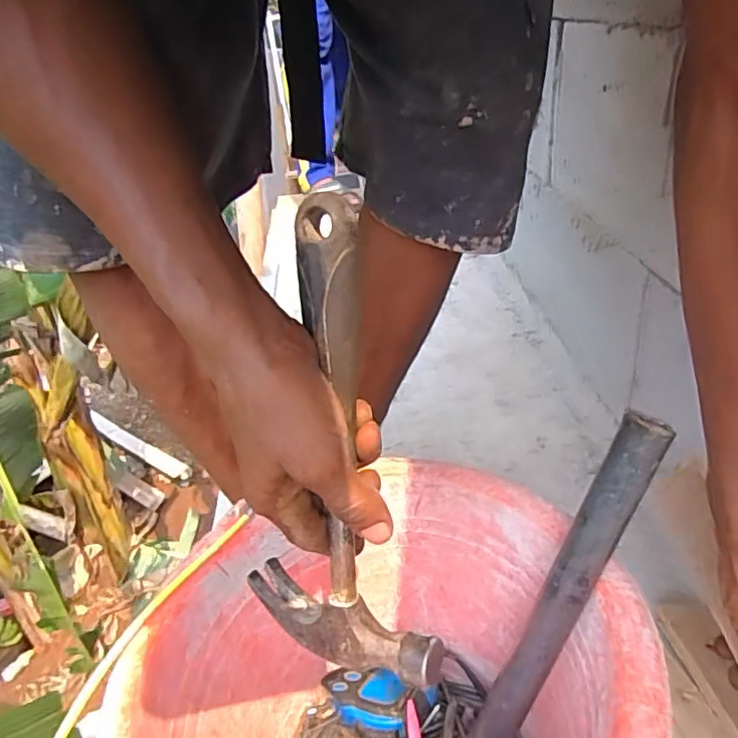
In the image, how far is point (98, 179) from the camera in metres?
0.257

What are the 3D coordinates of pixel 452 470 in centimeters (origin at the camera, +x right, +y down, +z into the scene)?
(6.1, 7.3, 42.8)

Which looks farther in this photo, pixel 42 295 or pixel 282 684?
pixel 42 295

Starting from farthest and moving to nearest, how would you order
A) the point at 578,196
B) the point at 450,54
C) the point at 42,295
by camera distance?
the point at 42,295 → the point at 578,196 → the point at 450,54

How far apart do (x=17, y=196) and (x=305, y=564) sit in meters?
0.301

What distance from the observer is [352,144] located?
469 millimetres

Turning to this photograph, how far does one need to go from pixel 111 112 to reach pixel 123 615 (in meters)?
2.734

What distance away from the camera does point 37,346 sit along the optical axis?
2.075 metres

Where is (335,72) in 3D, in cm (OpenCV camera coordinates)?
(-9.6, -84.4, 169.0)

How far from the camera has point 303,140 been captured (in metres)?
0.462

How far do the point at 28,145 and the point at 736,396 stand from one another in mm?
350

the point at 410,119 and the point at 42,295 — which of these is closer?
the point at 410,119

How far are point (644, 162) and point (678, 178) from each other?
0.325m

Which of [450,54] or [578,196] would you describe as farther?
[578,196]

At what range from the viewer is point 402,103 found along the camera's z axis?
14.54 inches

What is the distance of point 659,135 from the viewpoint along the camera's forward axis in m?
0.524

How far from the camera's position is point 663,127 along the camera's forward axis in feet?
1.691

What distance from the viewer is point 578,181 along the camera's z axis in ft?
2.360

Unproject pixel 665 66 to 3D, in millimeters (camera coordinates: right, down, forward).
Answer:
(250, -255, 501)

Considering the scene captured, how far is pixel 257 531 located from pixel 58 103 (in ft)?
0.943

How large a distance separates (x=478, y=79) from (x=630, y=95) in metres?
0.301

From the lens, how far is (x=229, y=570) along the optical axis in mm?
404

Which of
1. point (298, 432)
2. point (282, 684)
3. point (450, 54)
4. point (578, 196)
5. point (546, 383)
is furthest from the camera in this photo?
point (546, 383)
